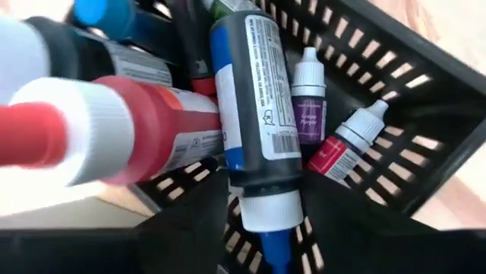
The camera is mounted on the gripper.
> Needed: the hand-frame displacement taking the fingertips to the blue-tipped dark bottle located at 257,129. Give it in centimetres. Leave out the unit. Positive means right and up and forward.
-0.5, +2.5, -0.2
